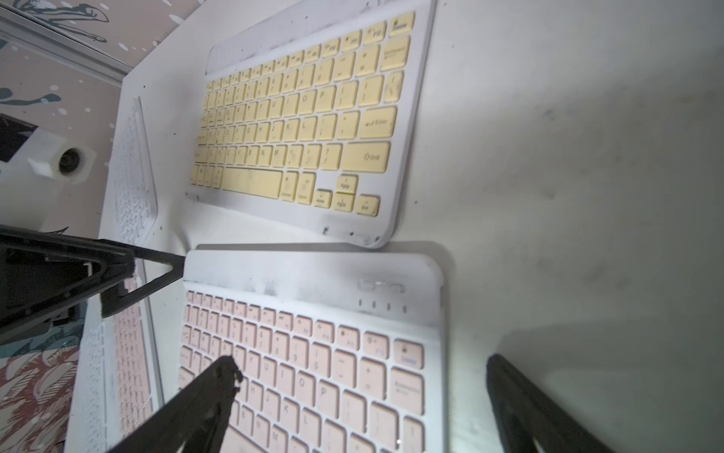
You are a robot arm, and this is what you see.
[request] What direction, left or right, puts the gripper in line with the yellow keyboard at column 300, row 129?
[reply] Left.
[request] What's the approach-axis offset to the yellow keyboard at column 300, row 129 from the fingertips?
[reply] 116 millimetres.
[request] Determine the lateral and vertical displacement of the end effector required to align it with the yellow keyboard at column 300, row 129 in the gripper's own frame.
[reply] Left 42 millimetres, up 64 millimetres.
